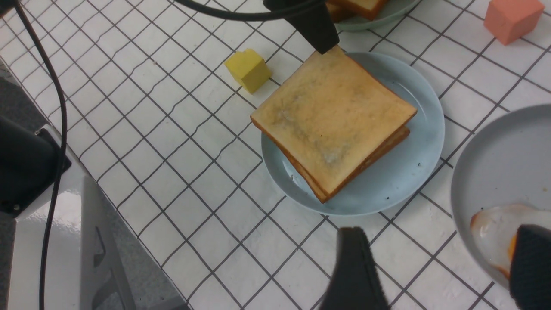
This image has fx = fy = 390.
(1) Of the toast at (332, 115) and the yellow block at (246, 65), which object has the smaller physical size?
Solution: The yellow block.
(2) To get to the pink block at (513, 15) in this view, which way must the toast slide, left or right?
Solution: Right.
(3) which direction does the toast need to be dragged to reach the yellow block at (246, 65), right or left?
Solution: Left.
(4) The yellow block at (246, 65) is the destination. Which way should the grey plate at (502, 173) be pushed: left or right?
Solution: Left.
